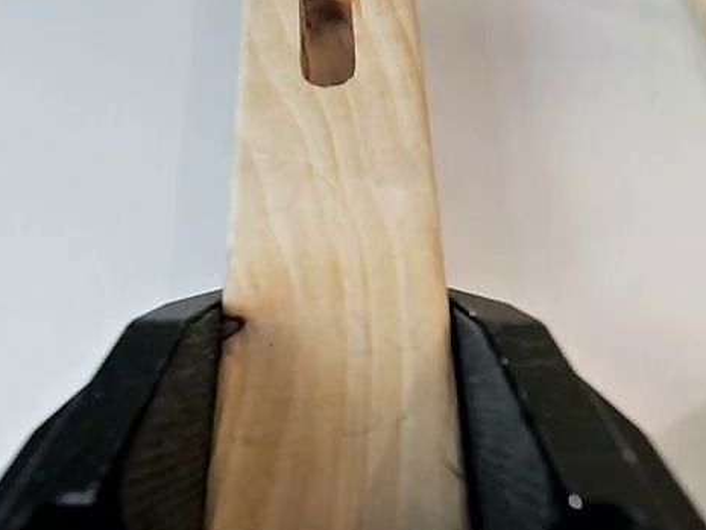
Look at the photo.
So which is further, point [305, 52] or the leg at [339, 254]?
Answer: Point [305, 52].
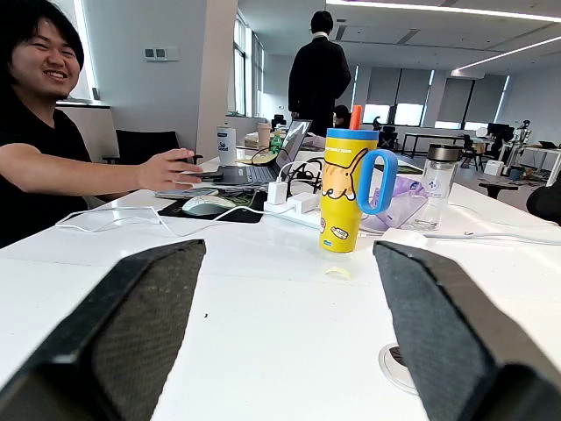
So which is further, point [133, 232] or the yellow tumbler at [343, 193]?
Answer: Point [133, 232].
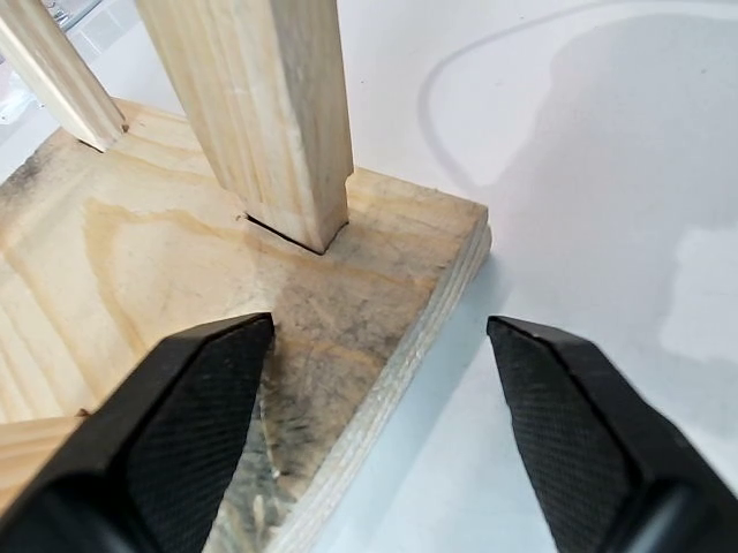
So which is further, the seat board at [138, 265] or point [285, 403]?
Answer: The seat board at [138, 265].
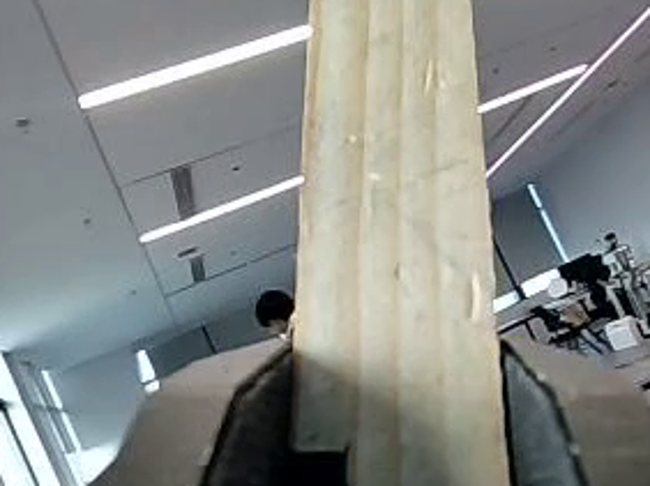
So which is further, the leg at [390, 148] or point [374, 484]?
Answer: The leg at [390, 148].
